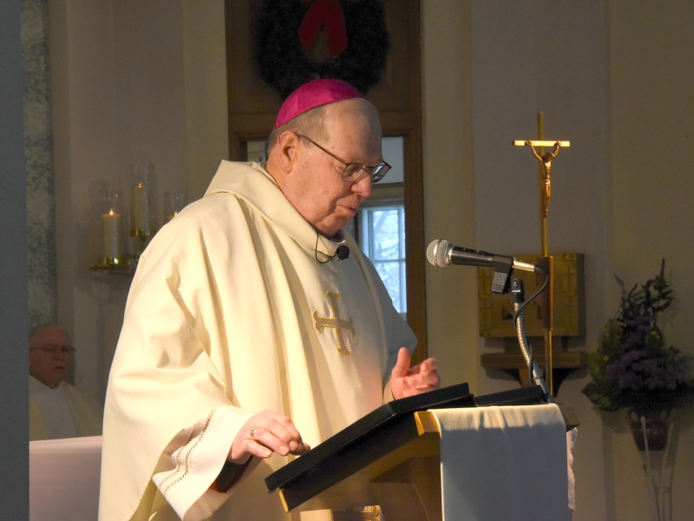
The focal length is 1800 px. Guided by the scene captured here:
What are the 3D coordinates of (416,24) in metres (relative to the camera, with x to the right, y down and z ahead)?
(0.49, -1.65, 12.58)

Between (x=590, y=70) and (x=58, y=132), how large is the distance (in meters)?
3.42

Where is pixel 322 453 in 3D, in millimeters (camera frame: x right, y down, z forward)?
(-46, 359, 3344)

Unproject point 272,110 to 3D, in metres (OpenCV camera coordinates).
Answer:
(-0.52, -1.05, 12.65)

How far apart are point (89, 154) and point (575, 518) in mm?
3943

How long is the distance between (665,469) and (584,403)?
2.12ft

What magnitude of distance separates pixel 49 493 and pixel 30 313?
5.50 meters

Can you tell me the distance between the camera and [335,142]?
5.51 meters

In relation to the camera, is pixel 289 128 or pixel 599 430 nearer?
pixel 289 128

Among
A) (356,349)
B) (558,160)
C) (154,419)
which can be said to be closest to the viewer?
(154,419)

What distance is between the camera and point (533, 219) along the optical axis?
11401 millimetres

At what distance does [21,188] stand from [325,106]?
6.16 ft

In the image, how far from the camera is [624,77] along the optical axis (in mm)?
11749

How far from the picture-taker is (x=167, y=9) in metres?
12.5

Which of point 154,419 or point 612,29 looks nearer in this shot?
point 154,419

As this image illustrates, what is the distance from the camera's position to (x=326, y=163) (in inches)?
215

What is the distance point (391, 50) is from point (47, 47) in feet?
8.43

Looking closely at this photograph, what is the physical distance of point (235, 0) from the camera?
12715 millimetres

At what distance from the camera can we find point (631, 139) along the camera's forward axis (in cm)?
1169

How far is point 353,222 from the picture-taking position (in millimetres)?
17875

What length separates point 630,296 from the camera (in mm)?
10804

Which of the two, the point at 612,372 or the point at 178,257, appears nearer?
the point at 178,257

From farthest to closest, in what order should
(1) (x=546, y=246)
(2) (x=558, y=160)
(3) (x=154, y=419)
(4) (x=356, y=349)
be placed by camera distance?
(2) (x=558, y=160), (1) (x=546, y=246), (4) (x=356, y=349), (3) (x=154, y=419)
